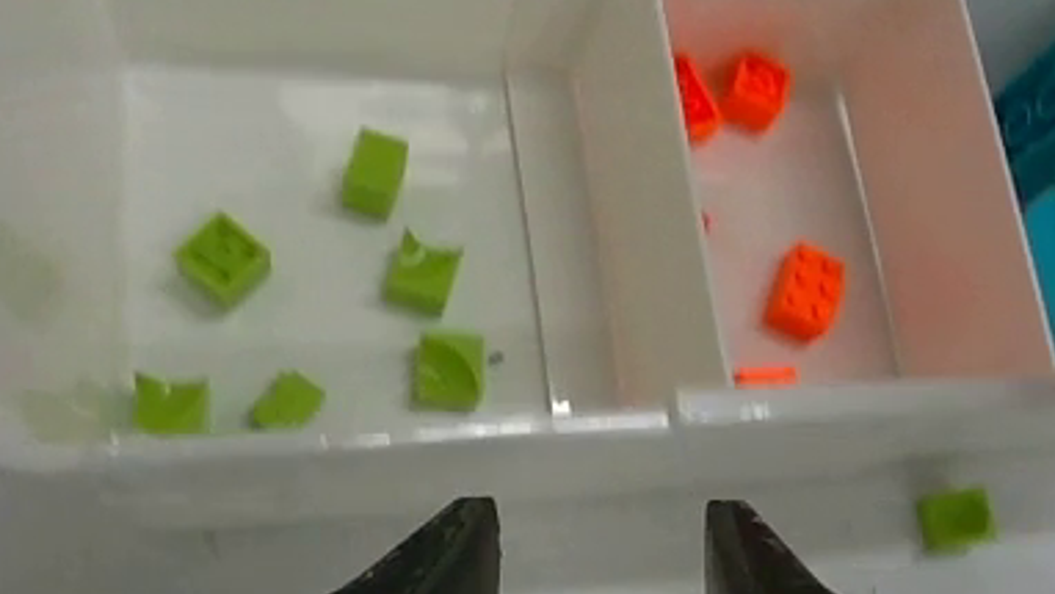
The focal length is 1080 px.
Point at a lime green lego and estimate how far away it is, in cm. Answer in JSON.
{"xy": [225, 263], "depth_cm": 25.6}
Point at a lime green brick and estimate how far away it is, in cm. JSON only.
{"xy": [169, 404], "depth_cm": 24.7}
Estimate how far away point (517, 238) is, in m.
0.29
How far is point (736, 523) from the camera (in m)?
0.13
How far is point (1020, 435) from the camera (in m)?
0.29
